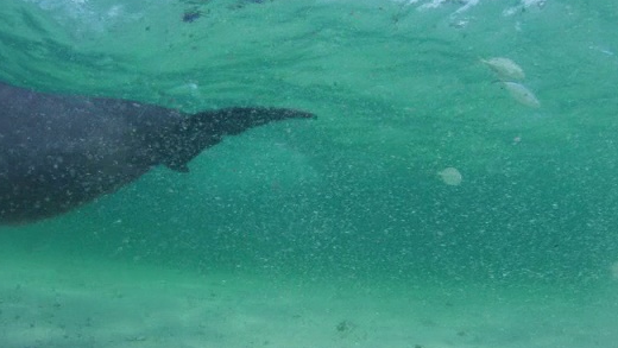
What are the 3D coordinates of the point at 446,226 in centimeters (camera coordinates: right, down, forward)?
(2083, 797, 7172)

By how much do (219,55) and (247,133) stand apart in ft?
28.6

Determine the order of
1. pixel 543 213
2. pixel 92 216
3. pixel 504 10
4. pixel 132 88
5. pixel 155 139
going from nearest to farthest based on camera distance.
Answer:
pixel 155 139
pixel 504 10
pixel 132 88
pixel 543 213
pixel 92 216

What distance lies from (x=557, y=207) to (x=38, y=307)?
46.4 meters

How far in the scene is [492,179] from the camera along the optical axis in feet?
112

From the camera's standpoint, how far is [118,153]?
587cm

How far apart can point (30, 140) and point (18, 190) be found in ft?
2.05

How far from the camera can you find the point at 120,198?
45.9 metres

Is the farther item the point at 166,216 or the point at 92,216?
the point at 166,216

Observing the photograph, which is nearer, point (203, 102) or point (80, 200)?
point (80, 200)

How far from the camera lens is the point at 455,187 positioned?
130ft

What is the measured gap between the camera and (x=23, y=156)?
5098 millimetres

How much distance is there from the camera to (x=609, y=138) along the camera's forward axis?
23356 millimetres

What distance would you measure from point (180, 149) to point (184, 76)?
1274 centimetres

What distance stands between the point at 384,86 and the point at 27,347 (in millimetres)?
14825

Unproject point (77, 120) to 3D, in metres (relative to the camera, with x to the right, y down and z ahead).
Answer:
(-2.72, -0.63, 5.41)

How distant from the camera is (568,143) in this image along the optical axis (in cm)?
2450

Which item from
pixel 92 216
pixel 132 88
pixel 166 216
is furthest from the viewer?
pixel 166 216

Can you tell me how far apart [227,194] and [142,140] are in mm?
40511

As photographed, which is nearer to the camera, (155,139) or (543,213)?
(155,139)

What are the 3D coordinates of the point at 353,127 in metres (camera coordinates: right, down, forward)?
(2.25, -2.35, 23.82)

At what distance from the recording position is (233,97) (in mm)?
20097

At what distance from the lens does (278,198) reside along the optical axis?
5058cm
